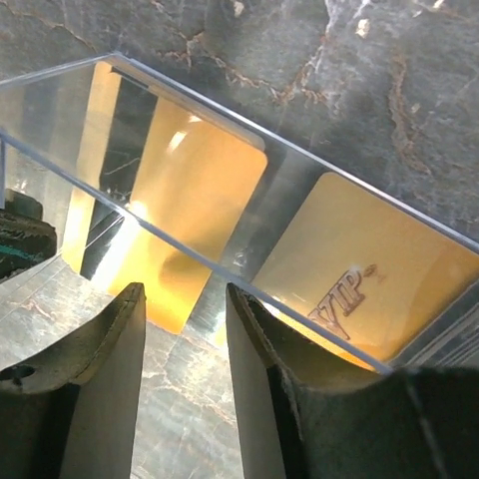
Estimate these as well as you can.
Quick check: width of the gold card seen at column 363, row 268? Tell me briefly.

0.049 m

